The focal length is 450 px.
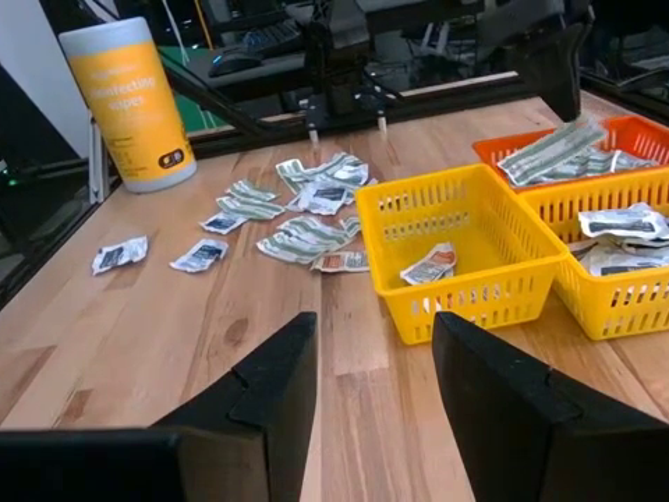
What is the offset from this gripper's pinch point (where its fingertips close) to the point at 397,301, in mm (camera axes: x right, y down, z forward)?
(25, 10, 155)

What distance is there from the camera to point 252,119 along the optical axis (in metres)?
0.732

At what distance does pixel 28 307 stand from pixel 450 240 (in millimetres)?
399

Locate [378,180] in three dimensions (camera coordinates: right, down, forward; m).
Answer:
(0.051, -0.082, 0.531)

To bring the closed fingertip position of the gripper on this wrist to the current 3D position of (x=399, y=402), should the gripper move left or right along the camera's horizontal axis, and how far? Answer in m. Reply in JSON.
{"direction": "right", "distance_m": 0.026}

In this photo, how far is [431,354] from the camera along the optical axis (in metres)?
0.286

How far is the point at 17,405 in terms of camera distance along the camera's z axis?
1.045 feet

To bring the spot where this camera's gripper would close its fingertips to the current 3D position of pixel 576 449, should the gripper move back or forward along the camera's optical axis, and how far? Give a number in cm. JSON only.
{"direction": "back", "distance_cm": 5.6}

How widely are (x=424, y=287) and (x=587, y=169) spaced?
0.697 feet

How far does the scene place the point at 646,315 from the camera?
0.253 meters

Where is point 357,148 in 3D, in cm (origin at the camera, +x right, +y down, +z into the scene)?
(3.3, -14.4, 64.1)

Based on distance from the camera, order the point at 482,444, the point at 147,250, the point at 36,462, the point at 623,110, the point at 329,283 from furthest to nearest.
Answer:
the point at 623,110, the point at 147,250, the point at 329,283, the point at 482,444, the point at 36,462

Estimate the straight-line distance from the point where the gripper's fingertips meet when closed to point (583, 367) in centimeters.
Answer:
20.1

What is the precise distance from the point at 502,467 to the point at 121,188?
709mm

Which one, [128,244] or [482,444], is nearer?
[482,444]

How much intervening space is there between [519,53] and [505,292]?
21.6cm

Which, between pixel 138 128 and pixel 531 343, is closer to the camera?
pixel 531 343

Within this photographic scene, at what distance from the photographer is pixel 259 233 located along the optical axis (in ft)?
1.544

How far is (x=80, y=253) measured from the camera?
1.680ft

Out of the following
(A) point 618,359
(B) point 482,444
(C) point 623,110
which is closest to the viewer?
(B) point 482,444

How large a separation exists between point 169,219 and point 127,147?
142 millimetres

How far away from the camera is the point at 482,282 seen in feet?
0.849

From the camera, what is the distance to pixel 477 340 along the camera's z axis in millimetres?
86

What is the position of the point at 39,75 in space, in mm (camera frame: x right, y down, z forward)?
(-1602, -950, 2457)

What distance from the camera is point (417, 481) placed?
0.217m

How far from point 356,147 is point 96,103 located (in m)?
0.344

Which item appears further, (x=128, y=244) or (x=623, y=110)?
(x=623, y=110)
